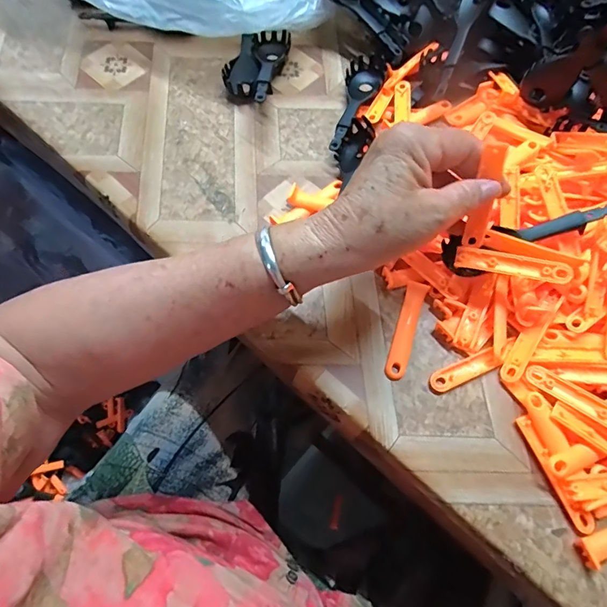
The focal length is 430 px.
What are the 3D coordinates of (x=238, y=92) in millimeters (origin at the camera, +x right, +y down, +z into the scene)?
(-63, -203, 414)

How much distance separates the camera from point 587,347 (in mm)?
312

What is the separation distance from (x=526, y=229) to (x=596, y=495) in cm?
18.3

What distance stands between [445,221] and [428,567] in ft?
1.117

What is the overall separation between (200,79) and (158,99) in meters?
0.047

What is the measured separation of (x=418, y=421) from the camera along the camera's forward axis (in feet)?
0.998

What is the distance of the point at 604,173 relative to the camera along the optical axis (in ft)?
1.078

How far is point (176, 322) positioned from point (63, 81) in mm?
332

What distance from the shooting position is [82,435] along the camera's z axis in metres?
0.962

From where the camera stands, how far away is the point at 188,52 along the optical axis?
1.467ft

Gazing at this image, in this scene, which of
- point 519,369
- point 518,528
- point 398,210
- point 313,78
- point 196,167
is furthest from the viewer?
point 313,78

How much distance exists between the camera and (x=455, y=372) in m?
0.315

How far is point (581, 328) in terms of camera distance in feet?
1.025

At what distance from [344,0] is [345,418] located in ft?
1.288

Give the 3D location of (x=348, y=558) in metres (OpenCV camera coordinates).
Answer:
(0.048, 0.269, 0.454)

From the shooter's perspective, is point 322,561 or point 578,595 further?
point 322,561

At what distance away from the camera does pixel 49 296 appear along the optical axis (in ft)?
0.864

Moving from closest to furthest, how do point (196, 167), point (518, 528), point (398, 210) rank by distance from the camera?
point (398, 210), point (518, 528), point (196, 167)

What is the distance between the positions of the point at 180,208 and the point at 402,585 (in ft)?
1.334

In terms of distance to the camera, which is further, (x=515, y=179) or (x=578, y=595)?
(x=515, y=179)

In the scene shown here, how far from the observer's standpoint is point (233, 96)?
1.386 feet

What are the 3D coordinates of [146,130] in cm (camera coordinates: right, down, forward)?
(-15.0, -16.5, 40.9)

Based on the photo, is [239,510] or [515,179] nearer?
[515,179]
